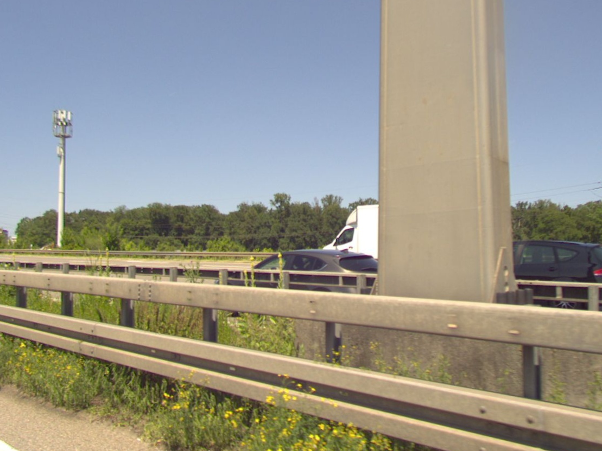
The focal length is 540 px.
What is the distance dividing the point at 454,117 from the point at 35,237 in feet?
253

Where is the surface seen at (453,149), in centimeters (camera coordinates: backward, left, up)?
(-436, -123, 59)

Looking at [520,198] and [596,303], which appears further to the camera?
[520,198]

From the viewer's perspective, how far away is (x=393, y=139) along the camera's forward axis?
4735 millimetres

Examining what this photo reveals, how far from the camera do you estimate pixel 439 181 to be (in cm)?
443

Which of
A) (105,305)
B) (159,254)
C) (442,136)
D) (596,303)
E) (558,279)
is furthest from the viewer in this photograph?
(159,254)

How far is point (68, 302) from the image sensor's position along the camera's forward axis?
9402mm

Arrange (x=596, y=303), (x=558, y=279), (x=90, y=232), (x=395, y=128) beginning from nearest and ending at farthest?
(x=596, y=303) → (x=395, y=128) → (x=558, y=279) → (x=90, y=232)

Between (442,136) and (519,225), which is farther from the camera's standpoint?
(519,225)

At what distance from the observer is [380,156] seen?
4933mm

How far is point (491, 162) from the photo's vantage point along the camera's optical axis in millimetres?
4162

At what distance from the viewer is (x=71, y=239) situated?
6426cm

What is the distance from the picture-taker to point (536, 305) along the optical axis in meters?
2.61

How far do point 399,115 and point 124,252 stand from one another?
47329mm

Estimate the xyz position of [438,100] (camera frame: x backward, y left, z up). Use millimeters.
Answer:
(-4493, -1143, 1011)

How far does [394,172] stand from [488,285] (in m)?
1.25

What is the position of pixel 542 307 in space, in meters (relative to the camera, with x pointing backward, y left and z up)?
(-2.59, -1.16, -0.38)

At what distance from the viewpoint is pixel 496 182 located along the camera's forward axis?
163 inches

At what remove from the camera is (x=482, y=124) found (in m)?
4.21

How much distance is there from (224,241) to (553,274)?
41024 millimetres

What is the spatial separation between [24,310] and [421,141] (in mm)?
8326

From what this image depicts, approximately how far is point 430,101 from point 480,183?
81 centimetres

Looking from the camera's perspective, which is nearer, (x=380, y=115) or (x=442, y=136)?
(x=442, y=136)
